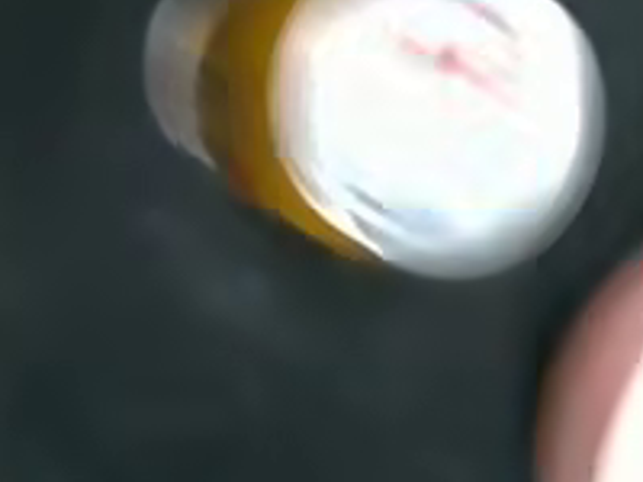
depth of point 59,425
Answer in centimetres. about 27.5 centimetres
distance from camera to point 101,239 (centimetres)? about 26.9 centimetres
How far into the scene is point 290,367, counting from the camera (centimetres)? about 29.7 centimetres
